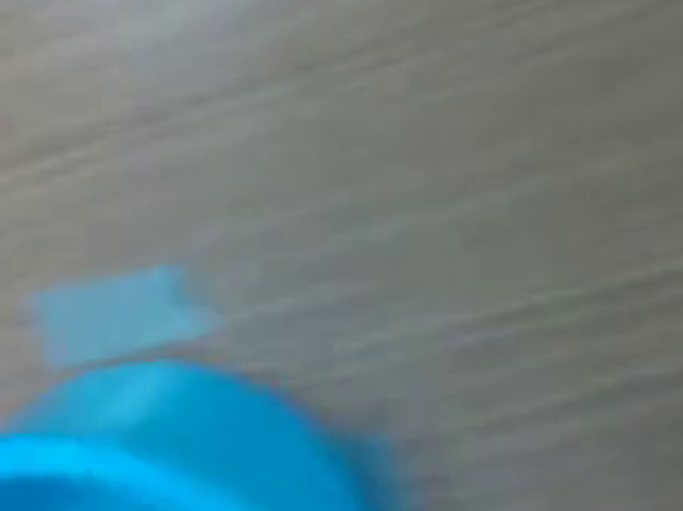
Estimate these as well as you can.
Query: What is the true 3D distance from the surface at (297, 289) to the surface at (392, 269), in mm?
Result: Just about 20 mm.
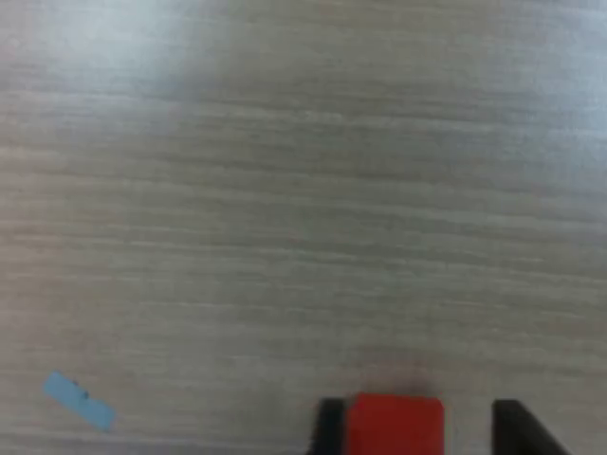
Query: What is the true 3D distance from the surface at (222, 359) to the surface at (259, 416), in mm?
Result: Just about 21 mm.
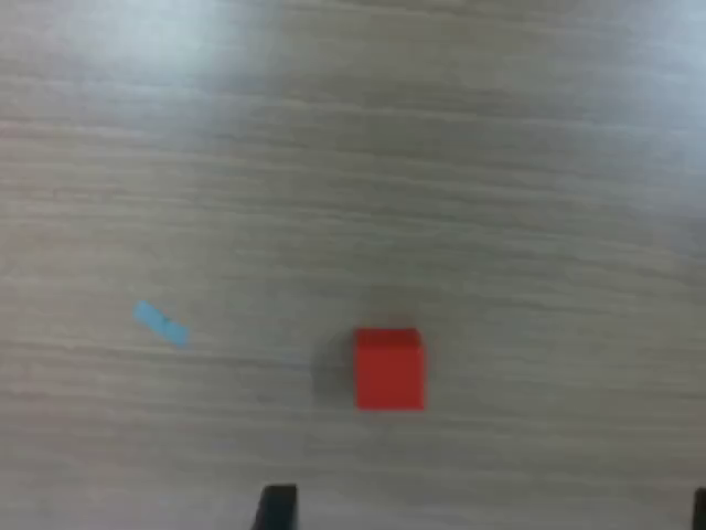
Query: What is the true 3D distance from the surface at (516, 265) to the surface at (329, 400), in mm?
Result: Just about 94 mm.
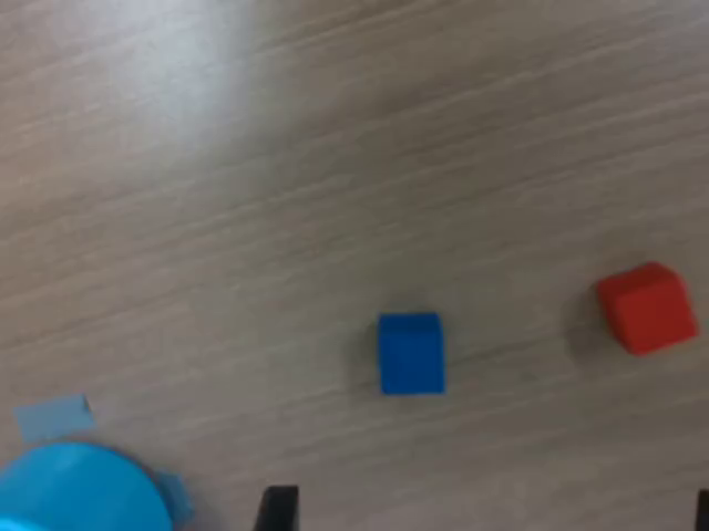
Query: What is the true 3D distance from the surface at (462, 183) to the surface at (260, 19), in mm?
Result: Just about 101 mm.
